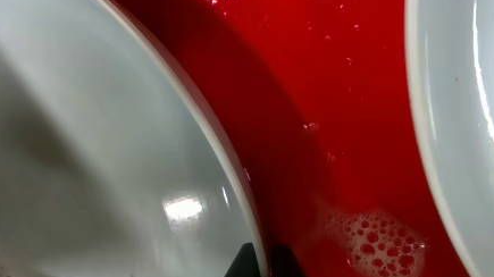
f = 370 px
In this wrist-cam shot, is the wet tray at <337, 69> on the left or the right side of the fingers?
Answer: Right, as far as I can tell.
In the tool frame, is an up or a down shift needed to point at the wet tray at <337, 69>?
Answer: You'd move up.
